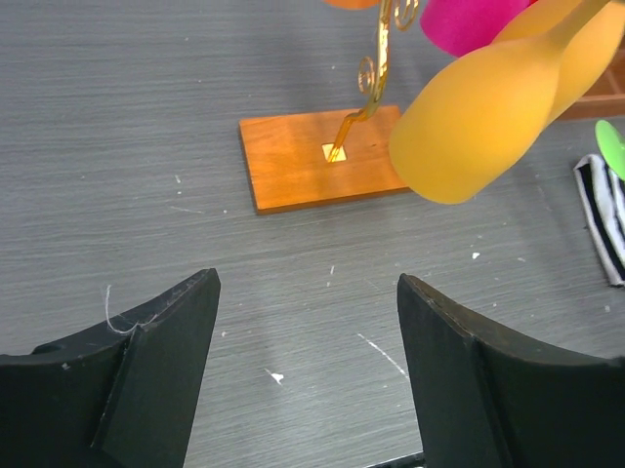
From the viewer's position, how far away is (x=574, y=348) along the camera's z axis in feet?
1.49

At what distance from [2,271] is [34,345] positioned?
0.08 metres

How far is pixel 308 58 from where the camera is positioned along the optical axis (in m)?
0.54

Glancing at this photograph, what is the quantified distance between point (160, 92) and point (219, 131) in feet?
0.30

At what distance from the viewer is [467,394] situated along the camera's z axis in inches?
3.26

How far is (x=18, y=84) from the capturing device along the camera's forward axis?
1.463ft

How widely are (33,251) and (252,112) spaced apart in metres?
0.29

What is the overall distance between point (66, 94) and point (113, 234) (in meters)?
0.19

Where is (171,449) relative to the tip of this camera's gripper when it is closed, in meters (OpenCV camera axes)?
(-0.035, 0.040, -0.048)

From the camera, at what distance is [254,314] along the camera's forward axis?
402 millimetres

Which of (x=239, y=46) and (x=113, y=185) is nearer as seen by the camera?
(x=113, y=185)

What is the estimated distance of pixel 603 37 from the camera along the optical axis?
0.25 metres

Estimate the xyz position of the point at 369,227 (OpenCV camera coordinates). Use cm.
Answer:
(6.9, -1.0, 46.1)

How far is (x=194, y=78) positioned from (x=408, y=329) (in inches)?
18.47

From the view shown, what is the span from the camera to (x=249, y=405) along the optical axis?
0.37 m

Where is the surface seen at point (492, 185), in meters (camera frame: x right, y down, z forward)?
(0.244, -0.068, 0.516)

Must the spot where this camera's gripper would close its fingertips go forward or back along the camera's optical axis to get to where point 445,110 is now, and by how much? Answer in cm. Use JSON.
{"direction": "forward", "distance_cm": 8.0}

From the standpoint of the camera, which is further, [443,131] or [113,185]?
[113,185]

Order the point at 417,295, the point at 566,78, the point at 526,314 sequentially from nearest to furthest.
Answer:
1. the point at 417,295
2. the point at 566,78
3. the point at 526,314

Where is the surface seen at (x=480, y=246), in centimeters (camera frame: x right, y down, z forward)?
(21.2, 1.3, 47.9)

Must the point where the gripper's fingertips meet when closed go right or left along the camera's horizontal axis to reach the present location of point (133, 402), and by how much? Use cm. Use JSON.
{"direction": "left", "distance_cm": 3.5}

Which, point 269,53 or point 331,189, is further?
point 269,53

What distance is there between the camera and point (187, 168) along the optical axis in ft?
1.47

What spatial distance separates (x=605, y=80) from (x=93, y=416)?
29.47 inches

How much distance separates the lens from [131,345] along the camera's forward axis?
0.08 metres

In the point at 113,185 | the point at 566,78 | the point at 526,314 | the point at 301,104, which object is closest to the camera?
the point at 566,78

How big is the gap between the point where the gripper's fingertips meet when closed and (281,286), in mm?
273
